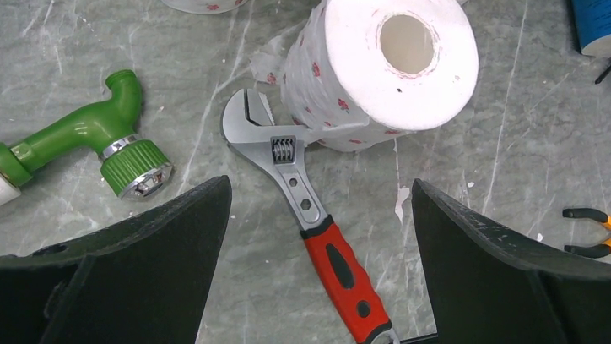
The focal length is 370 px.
### Suppose the wrist-camera picture is spun 180 degrees. Of the green pipe fitting at (96, 137) or the red-handled wrench at (316, 217), which ends up closer to the image's top?
the red-handled wrench

### When passing the red-handled wrench at (316, 217) over to the green pipe fitting at (96, 137), does the object travel leftward in the photo?
yes

### To shift a digital zoom from framing the green pipe fitting at (96, 137) to framing the red-handled wrench at (316, 217), which horizontal direction must the view pan in the image, left or right?
right

